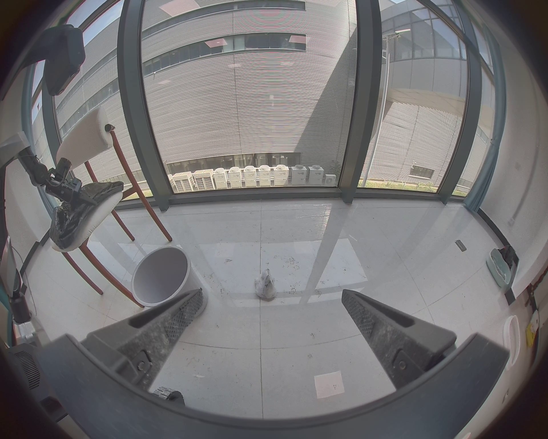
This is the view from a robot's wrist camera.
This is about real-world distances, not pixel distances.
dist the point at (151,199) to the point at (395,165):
219.3cm
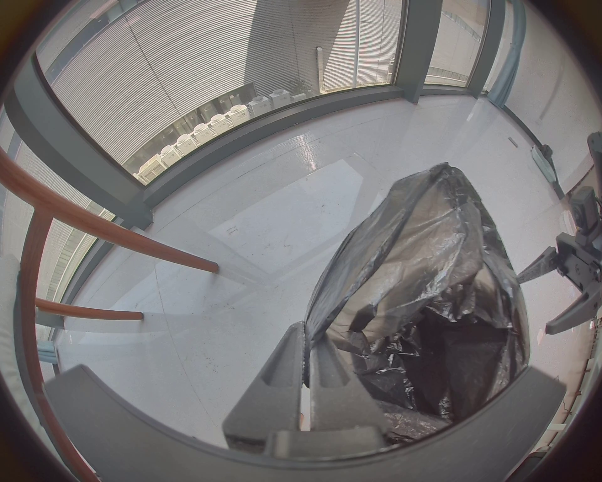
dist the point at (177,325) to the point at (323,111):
93.9cm
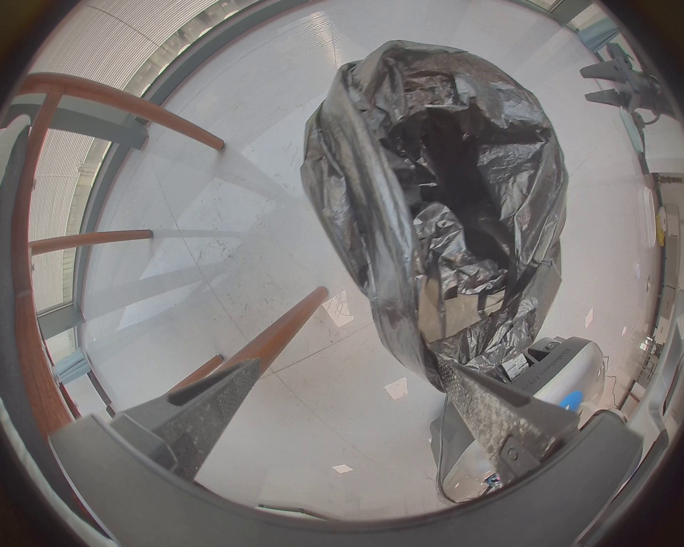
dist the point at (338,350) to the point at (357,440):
37.2cm
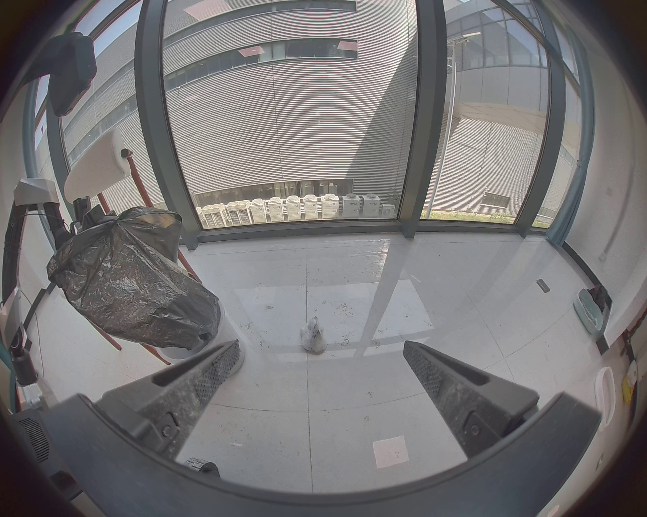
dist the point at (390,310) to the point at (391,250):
42.3cm
